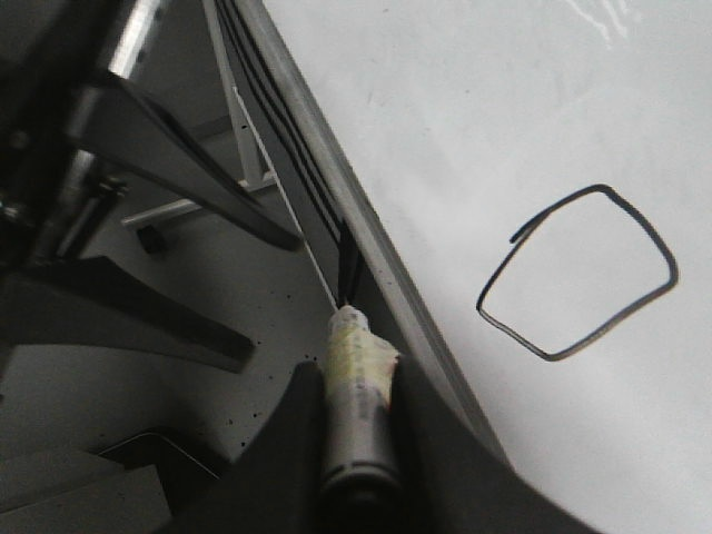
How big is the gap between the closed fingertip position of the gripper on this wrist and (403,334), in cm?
16.9

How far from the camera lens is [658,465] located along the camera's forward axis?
0.670 ft

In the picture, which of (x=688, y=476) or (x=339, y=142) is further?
(x=339, y=142)

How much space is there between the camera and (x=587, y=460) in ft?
0.729

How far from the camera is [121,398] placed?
3.643 ft

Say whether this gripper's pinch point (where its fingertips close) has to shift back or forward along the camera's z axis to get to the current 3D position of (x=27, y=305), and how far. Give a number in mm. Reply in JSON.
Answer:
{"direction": "forward", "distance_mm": 30}

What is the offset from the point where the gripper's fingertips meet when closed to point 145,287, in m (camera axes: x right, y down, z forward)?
(-0.068, -0.022, 0.053)

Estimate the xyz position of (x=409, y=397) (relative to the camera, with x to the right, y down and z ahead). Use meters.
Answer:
(0.009, 0.025, 0.094)

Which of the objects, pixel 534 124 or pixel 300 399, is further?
pixel 534 124

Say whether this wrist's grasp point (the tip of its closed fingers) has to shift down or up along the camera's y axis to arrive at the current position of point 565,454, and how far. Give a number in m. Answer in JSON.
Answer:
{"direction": "down", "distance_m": 0.051}

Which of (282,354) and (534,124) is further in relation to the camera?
(282,354)

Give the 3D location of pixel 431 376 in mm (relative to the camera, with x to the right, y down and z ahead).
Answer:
(35, 60, 268)

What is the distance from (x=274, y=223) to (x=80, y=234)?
68 millimetres

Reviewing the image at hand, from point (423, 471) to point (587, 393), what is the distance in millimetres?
171

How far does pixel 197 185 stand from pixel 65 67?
0.161 ft

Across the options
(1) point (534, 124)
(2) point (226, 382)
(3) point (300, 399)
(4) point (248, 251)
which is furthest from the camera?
(4) point (248, 251)

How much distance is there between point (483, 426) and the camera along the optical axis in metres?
0.255

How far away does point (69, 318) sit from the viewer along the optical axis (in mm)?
151

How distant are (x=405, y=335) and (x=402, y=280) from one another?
1.12 inches

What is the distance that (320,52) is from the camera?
0.328 m

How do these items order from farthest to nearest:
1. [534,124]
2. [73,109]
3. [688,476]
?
1. [534,124]
2. [688,476]
3. [73,109]

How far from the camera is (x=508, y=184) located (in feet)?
0.798

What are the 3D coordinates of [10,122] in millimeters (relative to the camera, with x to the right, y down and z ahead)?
(-93, -35, 146)

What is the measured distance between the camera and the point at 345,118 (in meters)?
0.315

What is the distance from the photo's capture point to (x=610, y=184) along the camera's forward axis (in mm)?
214

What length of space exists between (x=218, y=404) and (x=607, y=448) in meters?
1.006

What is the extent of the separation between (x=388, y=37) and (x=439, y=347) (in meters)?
0.164
